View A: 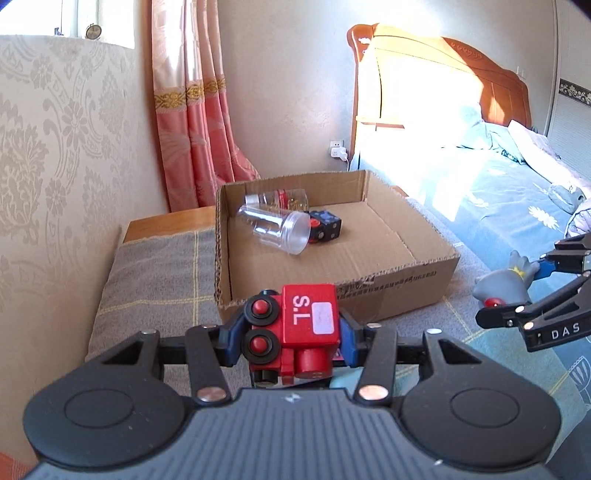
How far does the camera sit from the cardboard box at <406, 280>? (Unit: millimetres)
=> 252 millimeters
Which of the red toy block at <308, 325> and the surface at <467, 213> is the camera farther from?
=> the surface at <467, 213>
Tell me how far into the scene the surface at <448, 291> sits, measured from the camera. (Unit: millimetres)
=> 321 millimeters
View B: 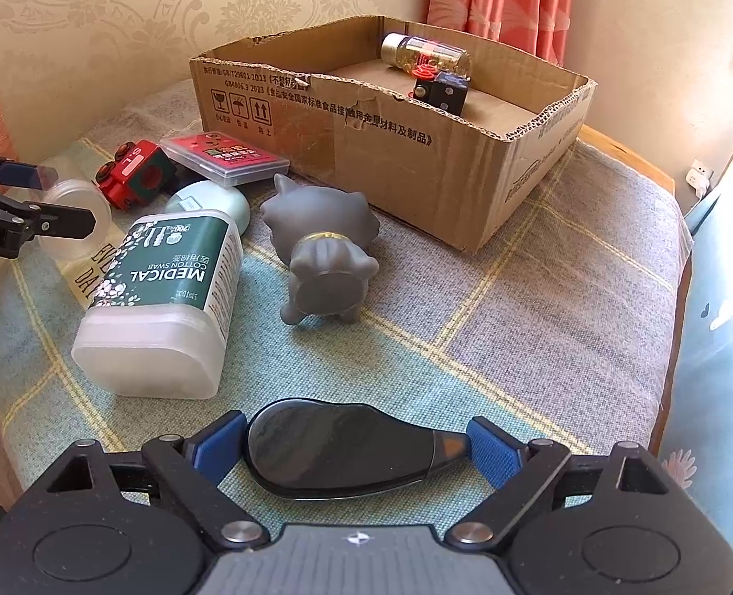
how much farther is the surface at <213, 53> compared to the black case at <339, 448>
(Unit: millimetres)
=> 136 millimeters
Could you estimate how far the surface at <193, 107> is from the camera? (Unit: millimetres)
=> 340 millimeters
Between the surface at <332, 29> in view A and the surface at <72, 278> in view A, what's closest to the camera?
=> the surface at <72, 278> in view A
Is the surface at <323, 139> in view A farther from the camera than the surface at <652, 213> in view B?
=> yep
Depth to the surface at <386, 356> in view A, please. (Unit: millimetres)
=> 77 millimeters
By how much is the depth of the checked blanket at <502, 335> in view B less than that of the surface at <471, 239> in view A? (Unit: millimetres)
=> 534 millimeters
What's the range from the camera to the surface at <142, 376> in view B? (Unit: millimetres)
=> 138 millimeters
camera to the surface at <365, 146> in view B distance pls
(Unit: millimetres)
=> 205 millimeters
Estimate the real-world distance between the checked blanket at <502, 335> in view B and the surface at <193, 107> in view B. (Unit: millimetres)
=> 361 millimeters
